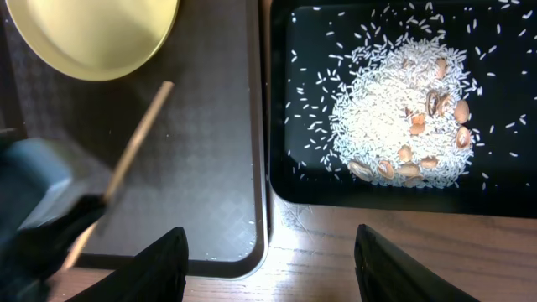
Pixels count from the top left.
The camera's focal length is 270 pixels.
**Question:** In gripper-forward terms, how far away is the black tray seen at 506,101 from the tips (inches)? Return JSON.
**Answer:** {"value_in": 6}

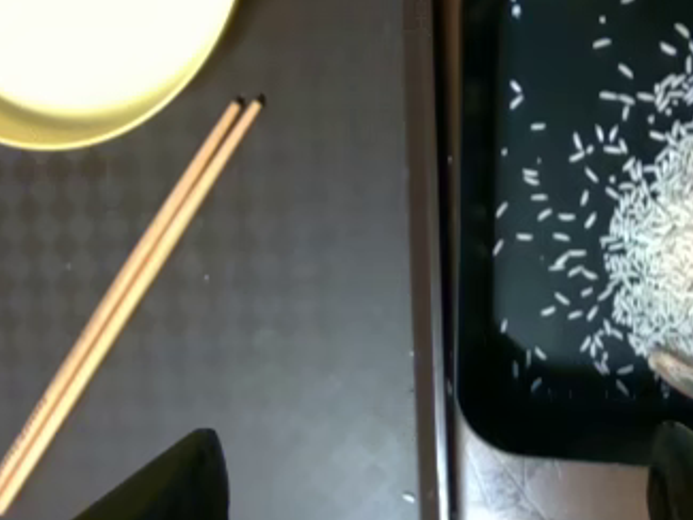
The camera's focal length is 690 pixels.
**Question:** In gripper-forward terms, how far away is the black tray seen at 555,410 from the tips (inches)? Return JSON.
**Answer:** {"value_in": 6}

